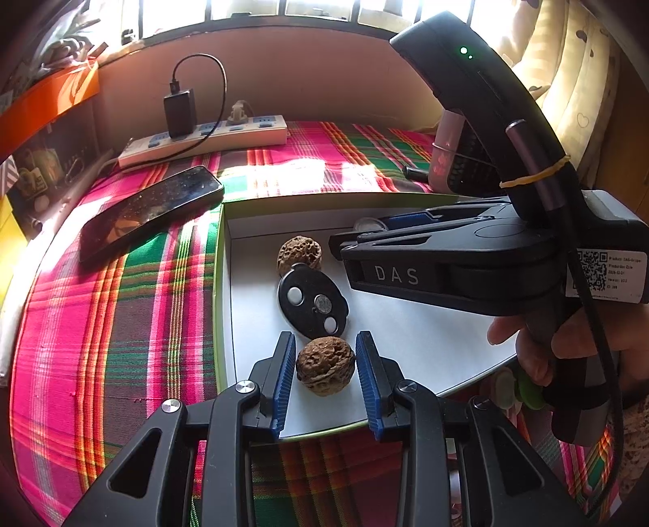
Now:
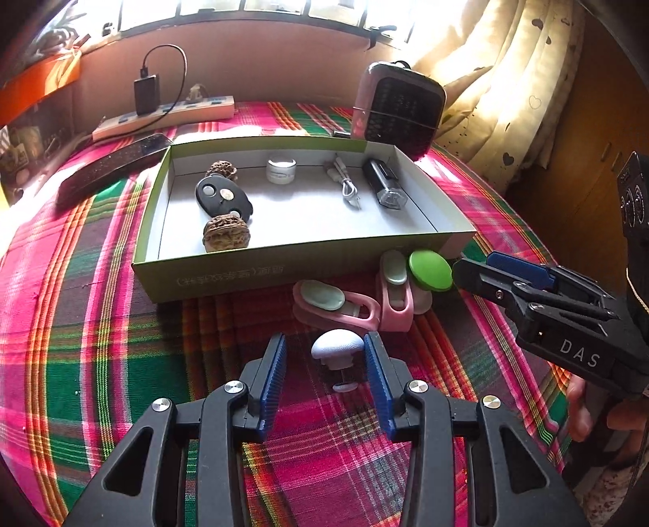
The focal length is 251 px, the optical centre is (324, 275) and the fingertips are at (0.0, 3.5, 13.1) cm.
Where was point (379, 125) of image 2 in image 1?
[463, 170]
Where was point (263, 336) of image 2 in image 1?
[378, 473]
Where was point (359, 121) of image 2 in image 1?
[439, 161]
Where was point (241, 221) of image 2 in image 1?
[345, 349]
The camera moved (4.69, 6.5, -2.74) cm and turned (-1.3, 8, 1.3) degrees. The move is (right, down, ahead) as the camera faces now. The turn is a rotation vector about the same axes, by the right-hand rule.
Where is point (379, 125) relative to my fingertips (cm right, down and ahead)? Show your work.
Match in image 1: (463, 170)
Lens distortion: too large to triangulate
Depth by eye: about 26.5 cm
Right of the camera: about 6.9 cm
Down from the camera: about -18.5 cm
Offset = (right, down, depth) - fingertips = (6.9, -18.5, 26.5) - (0.0, 3.5, 13.1) = (6.9, -22.0, 13.4) cm
Between the fingers? no
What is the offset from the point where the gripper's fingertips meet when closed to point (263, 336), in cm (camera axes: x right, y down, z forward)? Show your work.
Match in image 1: (378, 473)
Lens distortion: too large to triangulate
Depth by eye: about 12.7 cm
Right of the camera: about -3.2 cm
Down from the camera: about 3.2 cm
Offset = (right, down, depth) - fingertips = (-3.2, 3.2, 12.7) - (0.0, 3.5, 13.1) = (-3.2, -0.3, -0.4) cm
Between the fingers? maybe
